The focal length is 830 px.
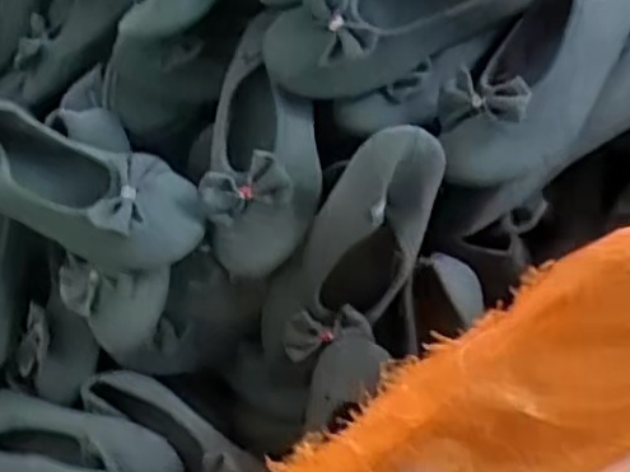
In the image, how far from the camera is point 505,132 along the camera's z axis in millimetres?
647

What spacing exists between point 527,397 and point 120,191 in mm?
358

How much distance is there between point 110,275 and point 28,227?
0.092 meters

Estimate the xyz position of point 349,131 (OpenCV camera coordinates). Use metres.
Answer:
(0.030, -0.090, 0.719)

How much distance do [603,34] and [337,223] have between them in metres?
0.277

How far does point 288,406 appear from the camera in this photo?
0.755m

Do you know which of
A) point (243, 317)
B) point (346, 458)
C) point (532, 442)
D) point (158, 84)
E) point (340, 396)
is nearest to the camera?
point (346, 458)

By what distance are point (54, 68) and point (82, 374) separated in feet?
1.227

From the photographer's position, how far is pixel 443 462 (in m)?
0.590

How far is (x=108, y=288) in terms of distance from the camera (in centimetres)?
70.9

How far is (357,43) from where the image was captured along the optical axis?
26.48 inches

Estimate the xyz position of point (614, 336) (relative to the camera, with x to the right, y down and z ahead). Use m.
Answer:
(0.197, 0.066, 0.558)

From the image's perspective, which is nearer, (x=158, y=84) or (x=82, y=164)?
(x=82, y=164)

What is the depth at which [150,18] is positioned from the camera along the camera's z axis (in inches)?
29.46

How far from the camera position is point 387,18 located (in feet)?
2.407

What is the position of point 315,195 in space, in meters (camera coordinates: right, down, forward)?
(0.000, -0.035, 0.721)

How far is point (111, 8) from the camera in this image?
83.9 centimetres

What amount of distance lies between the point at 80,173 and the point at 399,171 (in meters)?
0.279

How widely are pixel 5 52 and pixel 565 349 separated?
768 millimetres

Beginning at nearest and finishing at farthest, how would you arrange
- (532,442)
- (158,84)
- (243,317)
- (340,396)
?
(532,442) → (340,396) → (243,317) → (158,84)

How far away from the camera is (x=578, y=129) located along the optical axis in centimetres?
68.5

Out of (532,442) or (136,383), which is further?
(136,383)

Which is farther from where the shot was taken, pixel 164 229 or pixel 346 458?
pixel 164 229
